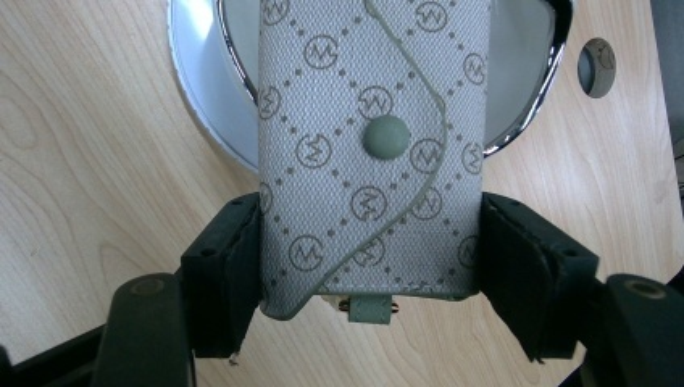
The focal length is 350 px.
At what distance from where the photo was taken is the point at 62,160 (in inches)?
6.39

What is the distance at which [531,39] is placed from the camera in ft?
0.42

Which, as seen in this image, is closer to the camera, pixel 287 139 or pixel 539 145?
pixel 287 139

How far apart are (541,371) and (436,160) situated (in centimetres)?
31.4

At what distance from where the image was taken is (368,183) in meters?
0.08

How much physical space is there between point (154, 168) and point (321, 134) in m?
0.13

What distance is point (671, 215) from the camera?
1.181 feet

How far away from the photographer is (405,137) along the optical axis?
8.2cm

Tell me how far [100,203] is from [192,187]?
0.139 ft

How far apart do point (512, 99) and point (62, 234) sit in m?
0.21

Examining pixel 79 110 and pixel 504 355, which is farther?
pixel 504 355

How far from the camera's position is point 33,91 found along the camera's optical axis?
6.14 inches

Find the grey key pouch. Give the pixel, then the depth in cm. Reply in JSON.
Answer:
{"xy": [371, 152], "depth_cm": 8.3}

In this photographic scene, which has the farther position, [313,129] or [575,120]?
[575,120]

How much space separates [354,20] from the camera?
0.266 ft

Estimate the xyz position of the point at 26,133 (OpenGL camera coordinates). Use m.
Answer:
(-0.141, 0.027, -0.156)

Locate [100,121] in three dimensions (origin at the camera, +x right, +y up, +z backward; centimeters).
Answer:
(-11.5, 3.4, -16.7)

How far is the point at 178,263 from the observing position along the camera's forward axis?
0.607 ft
